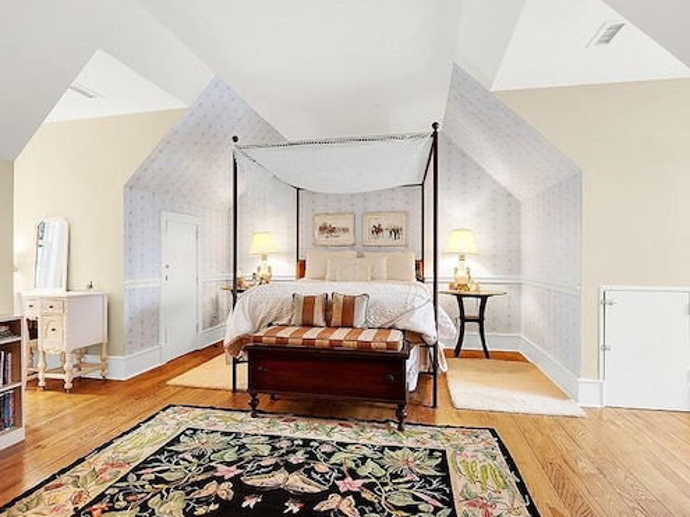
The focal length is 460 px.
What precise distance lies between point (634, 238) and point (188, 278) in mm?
4570

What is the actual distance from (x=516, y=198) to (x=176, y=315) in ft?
14.4

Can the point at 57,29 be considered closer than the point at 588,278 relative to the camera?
Yes

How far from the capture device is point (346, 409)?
11.8 feet

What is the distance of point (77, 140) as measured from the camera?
4398 millimetres

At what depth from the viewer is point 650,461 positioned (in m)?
2.84

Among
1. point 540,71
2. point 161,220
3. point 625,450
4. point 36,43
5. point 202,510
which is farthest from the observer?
point 161,220

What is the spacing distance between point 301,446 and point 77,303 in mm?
2510

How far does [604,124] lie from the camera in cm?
376

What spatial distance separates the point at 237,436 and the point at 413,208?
4113mm

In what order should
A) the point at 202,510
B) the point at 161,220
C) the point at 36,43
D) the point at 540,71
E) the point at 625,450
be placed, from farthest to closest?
the point at 161,220, the point at 540,71, the point at 625,450, the point at 36,43, the point at 202,510

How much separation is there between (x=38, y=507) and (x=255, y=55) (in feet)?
9.62

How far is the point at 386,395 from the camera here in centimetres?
322

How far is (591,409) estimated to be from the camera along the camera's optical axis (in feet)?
12.4

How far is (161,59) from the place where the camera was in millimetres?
3361

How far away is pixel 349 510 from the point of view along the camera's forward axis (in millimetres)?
2156

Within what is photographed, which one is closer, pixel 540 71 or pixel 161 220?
pixel 540 71

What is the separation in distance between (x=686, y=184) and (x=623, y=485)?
2.38 metres

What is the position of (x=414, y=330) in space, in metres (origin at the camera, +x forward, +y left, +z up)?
(3.66, -0.53, -0.56)

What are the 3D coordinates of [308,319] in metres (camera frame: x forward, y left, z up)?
(3.74, 0.30, -0.49)

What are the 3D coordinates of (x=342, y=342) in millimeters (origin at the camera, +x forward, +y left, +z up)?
(3284, 28, -588)

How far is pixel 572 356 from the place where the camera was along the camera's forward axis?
4066mm

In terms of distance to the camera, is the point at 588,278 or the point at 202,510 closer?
the point at 202,510
